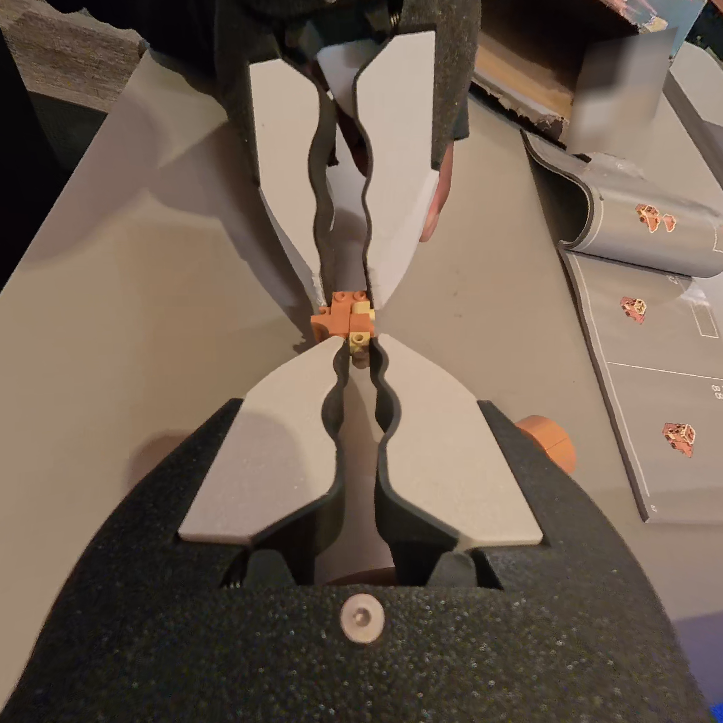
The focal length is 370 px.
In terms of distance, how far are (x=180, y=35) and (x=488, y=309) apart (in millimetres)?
269

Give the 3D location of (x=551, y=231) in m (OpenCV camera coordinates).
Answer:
(0.151, -0.102, 0.290)

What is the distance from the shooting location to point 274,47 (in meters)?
0.133

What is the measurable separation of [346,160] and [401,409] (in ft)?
0.769

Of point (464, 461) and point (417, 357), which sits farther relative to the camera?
point (417, 357)

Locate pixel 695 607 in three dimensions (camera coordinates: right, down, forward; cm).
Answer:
(16.6, 12.2, 17.9)

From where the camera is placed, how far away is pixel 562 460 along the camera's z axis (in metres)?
0.164

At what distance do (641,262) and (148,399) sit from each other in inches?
13.44

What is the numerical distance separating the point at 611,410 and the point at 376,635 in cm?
22.8

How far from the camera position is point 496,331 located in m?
0.229

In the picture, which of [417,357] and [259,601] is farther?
[417,357]

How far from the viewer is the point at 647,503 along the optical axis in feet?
0.641

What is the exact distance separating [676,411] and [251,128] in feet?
0.943

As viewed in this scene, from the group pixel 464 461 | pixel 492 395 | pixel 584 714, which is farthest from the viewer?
pixel 492 395

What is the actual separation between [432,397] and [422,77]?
0.355 feet

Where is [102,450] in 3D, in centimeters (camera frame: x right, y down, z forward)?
(-10.3, 3.6, 14.6)

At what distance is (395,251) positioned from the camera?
14.2 centimetres

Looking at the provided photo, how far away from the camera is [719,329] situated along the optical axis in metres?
0.289

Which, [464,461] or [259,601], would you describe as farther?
[464,461]

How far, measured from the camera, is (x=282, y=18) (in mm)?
127

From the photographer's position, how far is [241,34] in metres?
0.134

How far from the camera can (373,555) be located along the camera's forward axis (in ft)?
0.504

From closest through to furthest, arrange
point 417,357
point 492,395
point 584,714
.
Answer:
point 584,714
point 417,357
point 492,395
